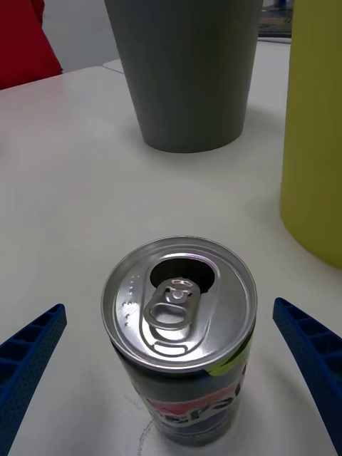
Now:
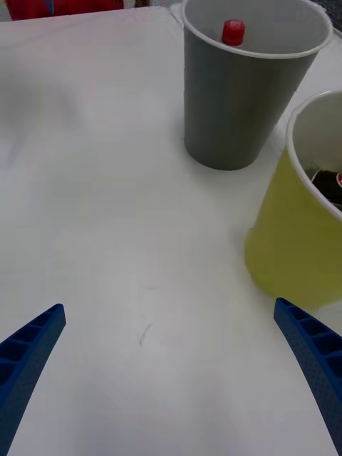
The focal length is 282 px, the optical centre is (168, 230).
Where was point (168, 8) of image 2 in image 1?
[102, 65]
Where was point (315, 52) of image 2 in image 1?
out of view
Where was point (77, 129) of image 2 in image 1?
[0, 163]
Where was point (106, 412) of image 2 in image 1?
out of view
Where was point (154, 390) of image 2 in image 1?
out of view
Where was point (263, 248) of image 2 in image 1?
[328, 173]
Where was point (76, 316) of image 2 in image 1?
out of view
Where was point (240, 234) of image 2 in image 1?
[265, 209]
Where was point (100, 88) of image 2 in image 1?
[31, 127]
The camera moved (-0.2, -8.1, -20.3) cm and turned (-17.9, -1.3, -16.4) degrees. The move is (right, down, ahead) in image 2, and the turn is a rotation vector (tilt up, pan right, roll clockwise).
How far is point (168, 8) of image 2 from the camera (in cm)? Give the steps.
Match in image 1: (102, 65)
Lens distortion: too large to triangulate
Depth by eye ≈ 84.6 cm
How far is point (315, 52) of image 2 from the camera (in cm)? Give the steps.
Match in image 1: out of view, so can't triangulate
Depth by eye ≈ 34.6 cm
